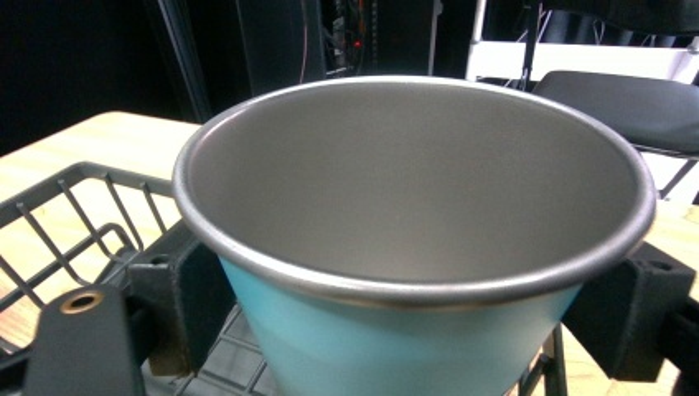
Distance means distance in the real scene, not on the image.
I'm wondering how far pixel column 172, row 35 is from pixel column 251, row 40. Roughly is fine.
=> 28 cm or so.
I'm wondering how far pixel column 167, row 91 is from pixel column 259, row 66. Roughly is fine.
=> 42 cm or so.
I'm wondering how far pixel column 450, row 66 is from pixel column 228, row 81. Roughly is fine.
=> 105 cm or so.
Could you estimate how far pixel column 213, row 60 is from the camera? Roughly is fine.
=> Its depth is about 134 cm.
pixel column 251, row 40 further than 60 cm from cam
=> yep
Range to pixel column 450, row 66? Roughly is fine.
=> I'd say 174 cm.
